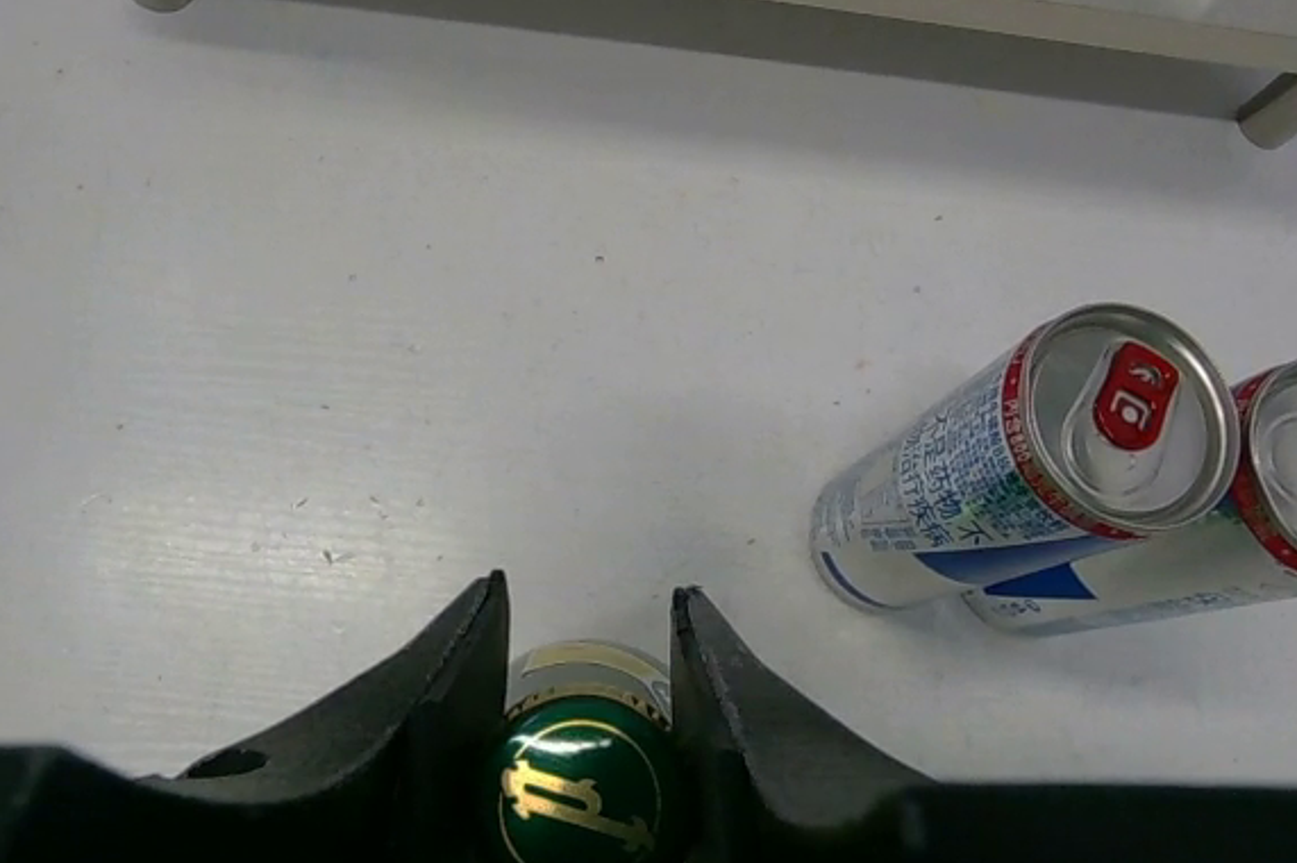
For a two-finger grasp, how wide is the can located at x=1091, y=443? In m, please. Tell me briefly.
The can located at x=1091, y=443: about 0.049 m.
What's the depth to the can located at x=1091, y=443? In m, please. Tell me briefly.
The depth is 0.187 m.
